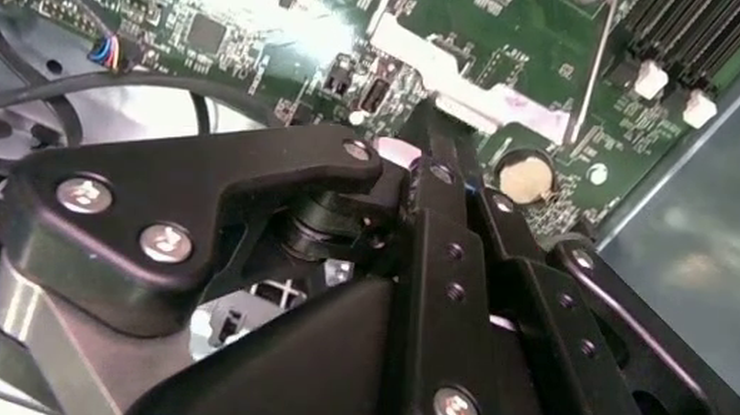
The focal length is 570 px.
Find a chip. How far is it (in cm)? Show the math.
Position in the image: (206, 34)
Edge pixels: (190, 28), (221, 43)
Span in pixels = sqrt((221 - 190)^2 + (43 - 28)^2) = 34 px
Actual span: about 1.1 cm
Distance from the camera = focal length * actual span / span in pixels = 570 * 1.1 / 34 = 18.4 cm
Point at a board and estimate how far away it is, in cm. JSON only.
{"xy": [263, 7], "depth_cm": 18.6}
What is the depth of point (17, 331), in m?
0.070
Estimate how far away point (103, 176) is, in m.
0.074
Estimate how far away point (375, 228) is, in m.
0.115
